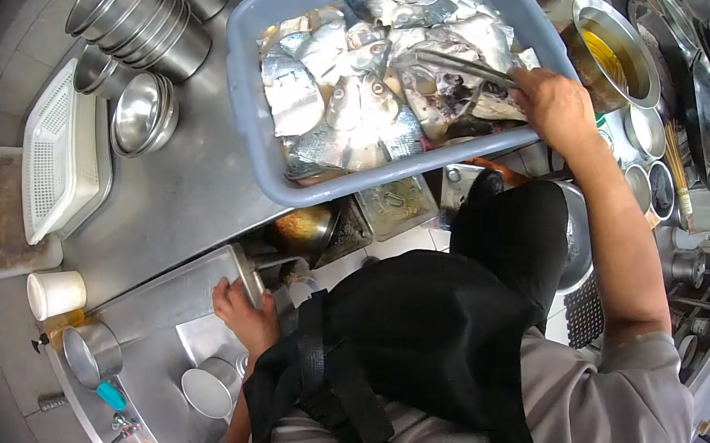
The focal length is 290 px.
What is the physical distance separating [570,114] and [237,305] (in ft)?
1.776

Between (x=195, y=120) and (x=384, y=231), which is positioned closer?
(x=195, y=120)

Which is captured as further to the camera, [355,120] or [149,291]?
[149,291]

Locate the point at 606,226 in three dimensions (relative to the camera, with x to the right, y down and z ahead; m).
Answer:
(0.272, 0.004, 0.227)

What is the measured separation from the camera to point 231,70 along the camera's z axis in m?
0.346

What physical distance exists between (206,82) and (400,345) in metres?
0.608

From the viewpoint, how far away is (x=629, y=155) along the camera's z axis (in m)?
0.485

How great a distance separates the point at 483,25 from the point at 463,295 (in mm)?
421

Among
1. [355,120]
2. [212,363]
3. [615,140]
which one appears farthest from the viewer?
[212,363]

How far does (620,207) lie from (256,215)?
521mm

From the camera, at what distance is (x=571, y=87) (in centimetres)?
23.4

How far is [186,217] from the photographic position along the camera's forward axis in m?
0.491

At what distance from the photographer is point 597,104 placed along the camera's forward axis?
0.445 metres

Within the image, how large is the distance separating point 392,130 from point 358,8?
0.233 m

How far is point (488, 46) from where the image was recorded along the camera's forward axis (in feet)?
1.142

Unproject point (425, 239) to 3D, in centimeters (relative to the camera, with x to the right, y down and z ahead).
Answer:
(32.0, 8.3, 128.7)

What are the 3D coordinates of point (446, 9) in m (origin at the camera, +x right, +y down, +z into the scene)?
(0.144, -0.342, 0.357)

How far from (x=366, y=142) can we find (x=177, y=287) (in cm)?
46.3

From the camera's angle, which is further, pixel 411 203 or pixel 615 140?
pixel 411 203

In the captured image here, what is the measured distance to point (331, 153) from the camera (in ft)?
1.291

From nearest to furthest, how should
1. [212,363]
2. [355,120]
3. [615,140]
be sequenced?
[355,120]
[615,140]
[212,363]

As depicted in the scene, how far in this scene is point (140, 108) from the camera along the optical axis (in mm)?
447

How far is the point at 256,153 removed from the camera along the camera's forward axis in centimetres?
33.9
